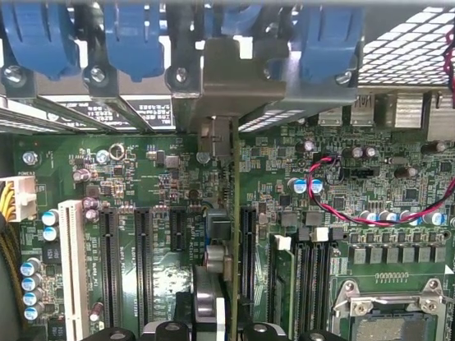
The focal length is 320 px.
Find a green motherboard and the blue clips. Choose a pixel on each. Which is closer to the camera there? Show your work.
Green motherboard: pixel (155, 189), depth: about 19.2 cm
Blue clips: pixel (130, 37), depth: about 6.6 cm
Depths: 6.6 < 19.2
Closer to the camera: blue clips
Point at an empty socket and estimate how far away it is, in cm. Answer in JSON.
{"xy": [392, 329], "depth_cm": 20.8}
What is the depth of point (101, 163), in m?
0.188
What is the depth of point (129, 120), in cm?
13.3
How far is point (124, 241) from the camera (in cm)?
19.5
